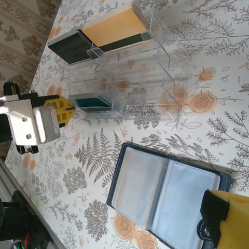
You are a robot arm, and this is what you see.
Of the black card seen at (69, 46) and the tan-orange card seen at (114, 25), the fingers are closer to the tan-orange card.
